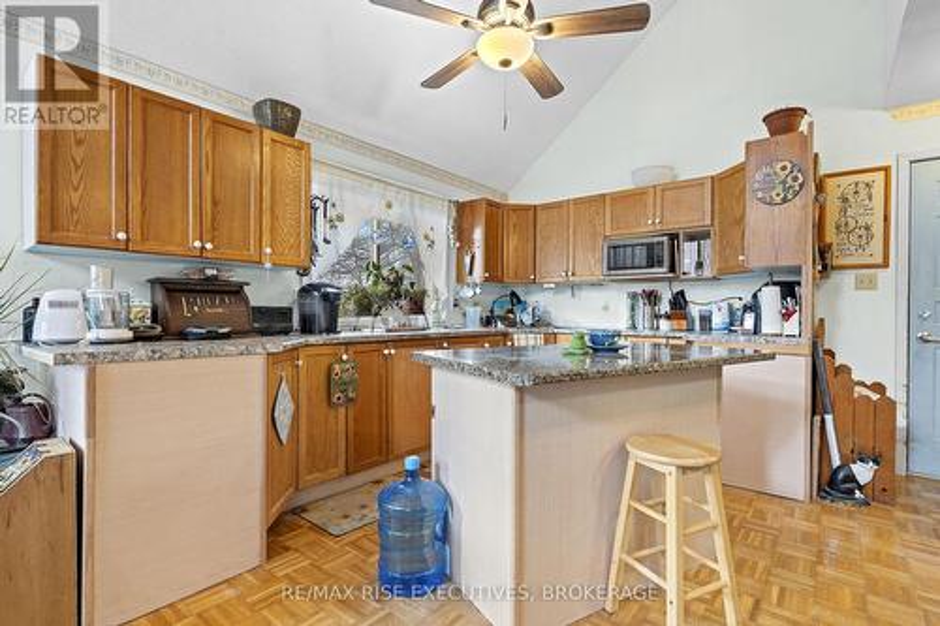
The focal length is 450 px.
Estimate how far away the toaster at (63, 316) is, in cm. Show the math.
Edge pixels: (32, 327), (87, 328)
True size ≈ 21.7 cm
Apparent size = sqrt((87 - 32)^2 + (328 - 327)^2) = 55 px
Distance = focal length * true size / apparent size = 450 * 21.7 / 55 = 177.5 cm
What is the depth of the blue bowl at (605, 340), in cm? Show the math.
Edge pixels: (588, 338), (619, 339)
True size ≈ 13.8 cm
Apparent size = sqrt((619 - 588)^2 + (339 - 338)^2) = 31 px
Distance = focal length * true size / apparent size = 450 * 13.8 / 31 = 200.3 cm
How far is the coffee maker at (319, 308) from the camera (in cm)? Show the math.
Edge pixels: (319, 281), (319, 334)
True size ≈ 34.2 cm
Apparent size = 334 - 281 = 53 px
Distance = focal length * true size / apparent size = 450 * 34.2 / 53 = 290.4 cm
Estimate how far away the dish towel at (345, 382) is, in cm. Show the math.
Edge pixels: (344, 360), (343, 406)
True size ≈ 27.6 cm
Apparent size = sqrt((344 - 343)^2 + (406 - 360)^2) = 46 px
Distance = focal length * true size / apparent size = 450 * 27.6 / 46 = 270.0 cm
